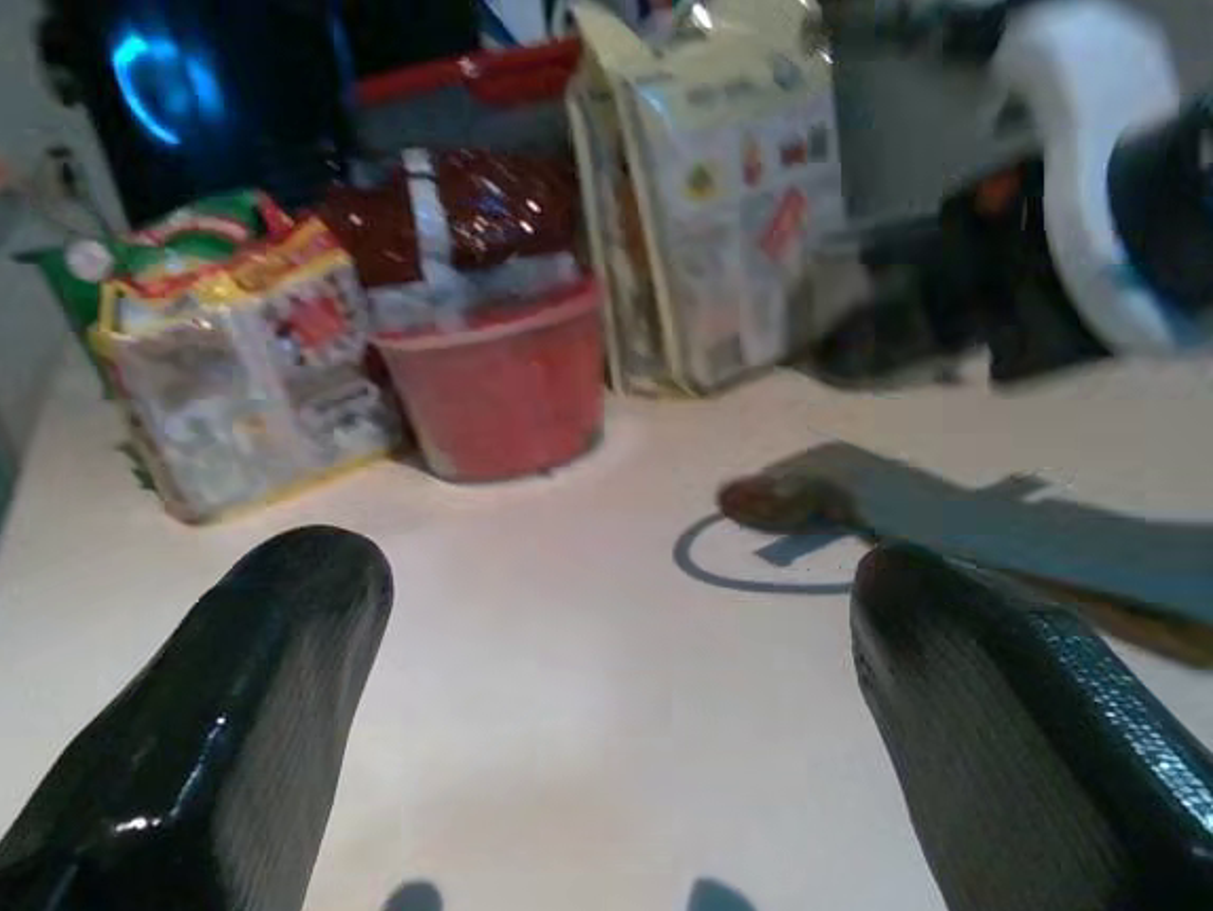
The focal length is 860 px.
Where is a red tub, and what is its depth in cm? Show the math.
Pixel: (501, 394)
Edge pixels: (411, 417), (601, 365)
Span in pixels = √((601 - 411)² + (417 - 365)²) = 197 px
True span ≈ 10.4 cm
Distance = focal length · true span / span in pixels = 860 · 10.4 / 197 = 45.4 cm
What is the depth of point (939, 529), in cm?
32.3
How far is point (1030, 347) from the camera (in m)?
0.222
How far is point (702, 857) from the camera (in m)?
0.206
